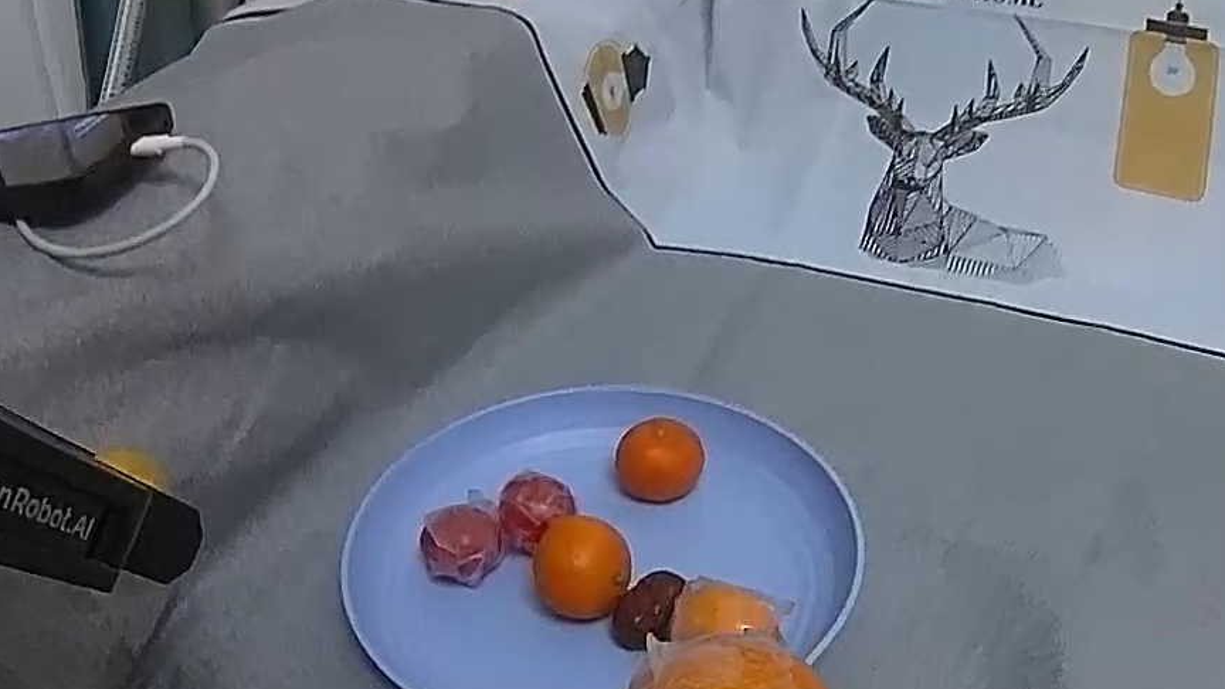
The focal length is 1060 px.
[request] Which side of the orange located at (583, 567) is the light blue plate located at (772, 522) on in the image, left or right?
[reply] Right
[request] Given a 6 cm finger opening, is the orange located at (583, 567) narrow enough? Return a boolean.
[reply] True
